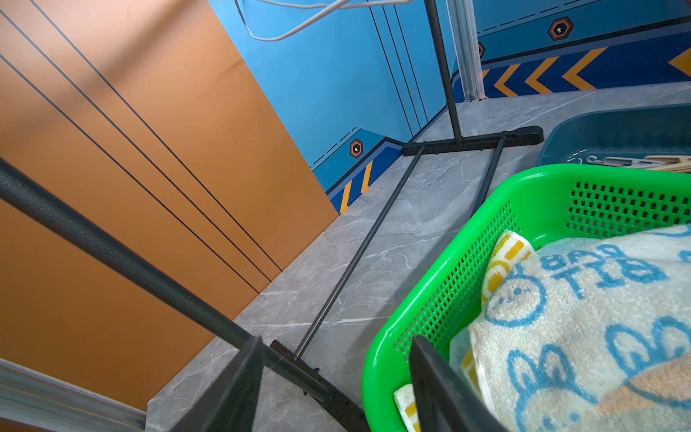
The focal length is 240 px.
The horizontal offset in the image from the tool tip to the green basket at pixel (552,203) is 12 in right.
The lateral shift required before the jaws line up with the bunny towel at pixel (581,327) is 6 in right.
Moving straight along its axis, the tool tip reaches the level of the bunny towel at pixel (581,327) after 2 in.
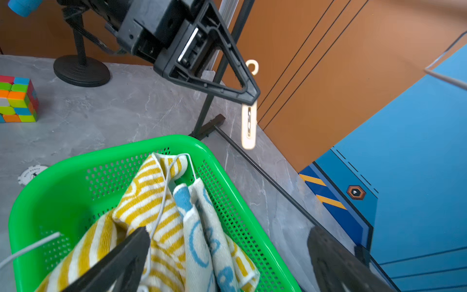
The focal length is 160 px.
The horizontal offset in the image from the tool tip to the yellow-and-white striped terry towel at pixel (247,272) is 1 in right.
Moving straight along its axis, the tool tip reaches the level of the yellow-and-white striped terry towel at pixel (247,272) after 3 in.
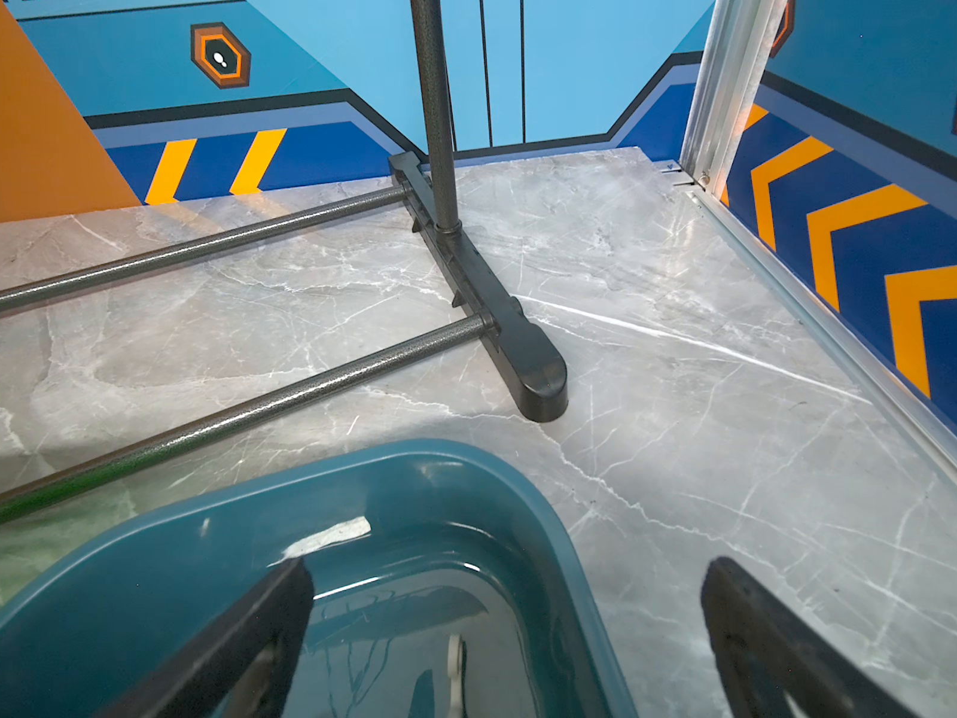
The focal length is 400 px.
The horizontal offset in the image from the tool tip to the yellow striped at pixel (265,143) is 9 in left.
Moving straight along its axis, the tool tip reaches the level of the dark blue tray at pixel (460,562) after 2 in.
